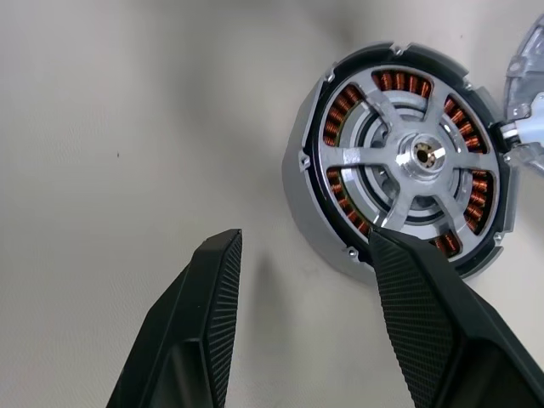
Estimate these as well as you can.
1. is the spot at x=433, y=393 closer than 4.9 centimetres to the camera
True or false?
False.
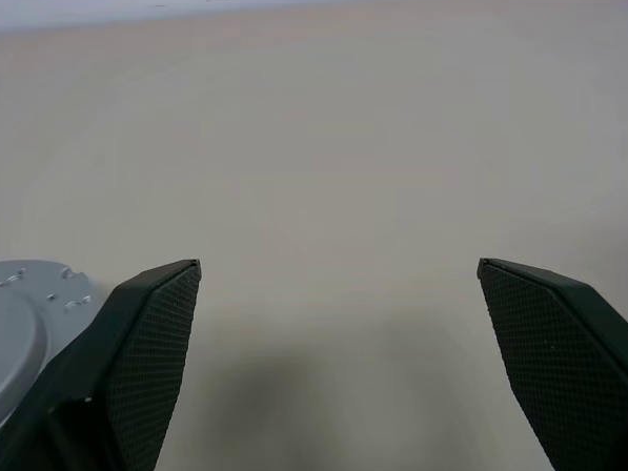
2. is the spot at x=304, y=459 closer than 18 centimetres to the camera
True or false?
True.
